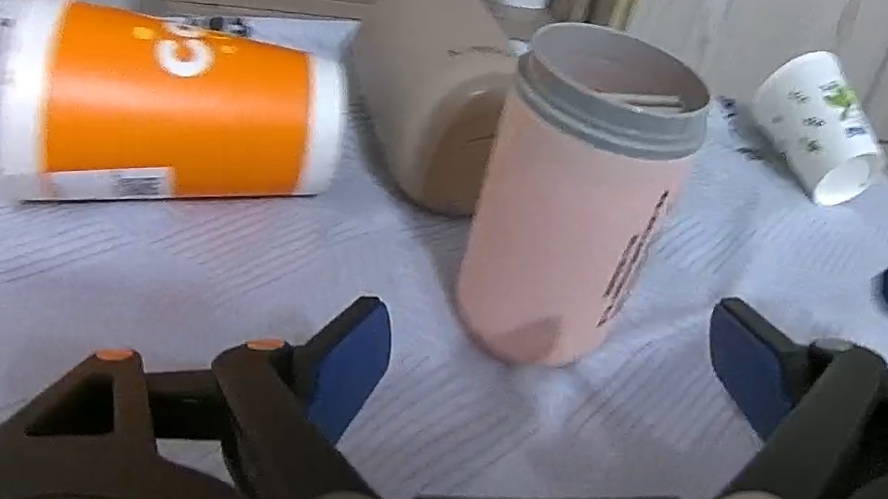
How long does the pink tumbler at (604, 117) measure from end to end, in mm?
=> 120
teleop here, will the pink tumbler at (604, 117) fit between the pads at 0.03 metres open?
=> nope
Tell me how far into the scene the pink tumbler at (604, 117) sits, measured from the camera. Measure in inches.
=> 7.4
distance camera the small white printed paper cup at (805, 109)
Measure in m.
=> 0.420
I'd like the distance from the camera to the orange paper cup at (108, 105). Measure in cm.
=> 21.2
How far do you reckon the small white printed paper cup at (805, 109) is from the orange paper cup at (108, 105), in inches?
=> 15.1
